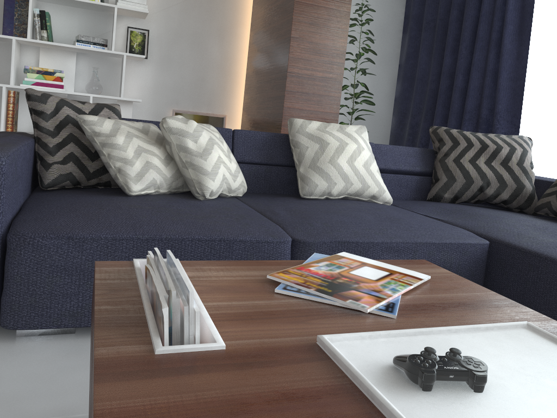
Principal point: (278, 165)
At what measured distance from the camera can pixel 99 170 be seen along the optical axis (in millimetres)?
1963

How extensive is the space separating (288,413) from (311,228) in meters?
1.17

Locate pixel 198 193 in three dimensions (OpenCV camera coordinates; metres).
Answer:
(-0.32, 0.11, 1.91)

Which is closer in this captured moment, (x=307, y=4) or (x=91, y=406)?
(x=91, y=406)

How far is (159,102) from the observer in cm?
429

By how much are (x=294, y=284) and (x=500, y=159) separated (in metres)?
2.13

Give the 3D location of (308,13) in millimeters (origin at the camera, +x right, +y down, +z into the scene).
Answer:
(218, -1096, 3463)

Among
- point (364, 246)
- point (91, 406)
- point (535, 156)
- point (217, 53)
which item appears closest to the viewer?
point (91, 406)

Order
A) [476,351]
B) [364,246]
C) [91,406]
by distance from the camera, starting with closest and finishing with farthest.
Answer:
[91,406] < [476,351] < [364,246]

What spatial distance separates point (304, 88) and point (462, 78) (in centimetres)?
149

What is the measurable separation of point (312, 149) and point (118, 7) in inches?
93.3

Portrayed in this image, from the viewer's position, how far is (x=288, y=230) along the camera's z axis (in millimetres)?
1650

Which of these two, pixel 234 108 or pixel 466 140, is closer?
pixel 466 140

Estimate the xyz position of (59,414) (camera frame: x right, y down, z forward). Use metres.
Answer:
(-0.46, 0.52, 1.01)

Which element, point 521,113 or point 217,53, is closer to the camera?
point 521,113

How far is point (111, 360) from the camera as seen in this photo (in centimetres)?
58

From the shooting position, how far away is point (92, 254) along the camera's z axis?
4.32 ft

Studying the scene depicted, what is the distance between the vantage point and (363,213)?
6.52 feet

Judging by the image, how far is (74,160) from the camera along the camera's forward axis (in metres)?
1.88

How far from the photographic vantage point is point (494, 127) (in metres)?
3.71

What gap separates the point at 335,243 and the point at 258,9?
308 cm

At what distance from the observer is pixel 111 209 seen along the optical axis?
1.54 meters

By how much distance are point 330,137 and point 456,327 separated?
163cm
